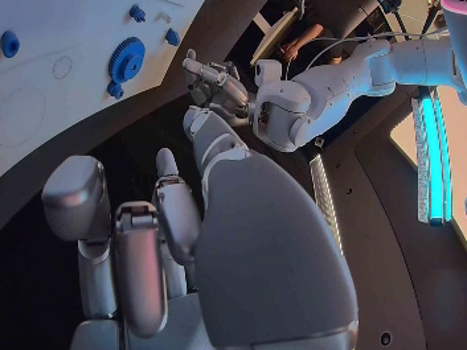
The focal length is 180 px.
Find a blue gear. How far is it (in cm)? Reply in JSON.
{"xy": [126, 62], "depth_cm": 21.1}
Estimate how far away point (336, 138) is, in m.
2.689
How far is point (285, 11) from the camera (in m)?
1.227
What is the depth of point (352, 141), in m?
2.231
